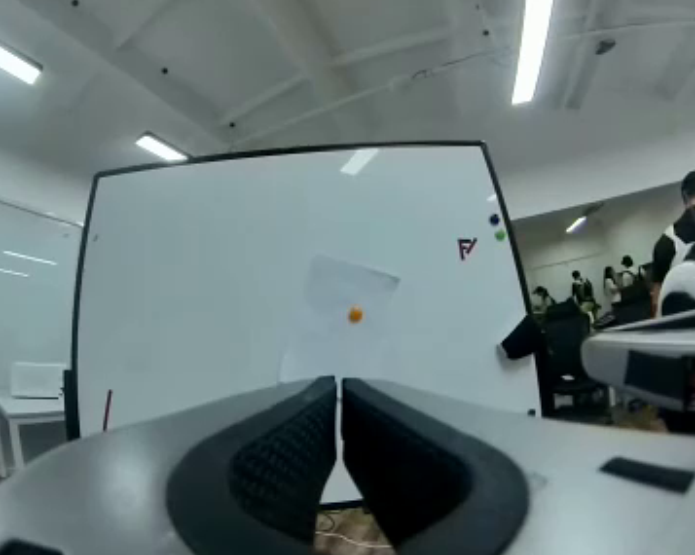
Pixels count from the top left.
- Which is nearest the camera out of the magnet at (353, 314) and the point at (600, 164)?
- the magnet at (353, 314)
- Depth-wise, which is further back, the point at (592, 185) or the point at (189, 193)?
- the point at (592, 185)
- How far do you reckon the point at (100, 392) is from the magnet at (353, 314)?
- 69.9 cm
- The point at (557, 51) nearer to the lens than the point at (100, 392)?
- no
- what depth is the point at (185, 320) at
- 67.3 cm
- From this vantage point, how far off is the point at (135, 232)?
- 70.1 cm
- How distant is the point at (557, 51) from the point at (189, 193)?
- 402.2 cm
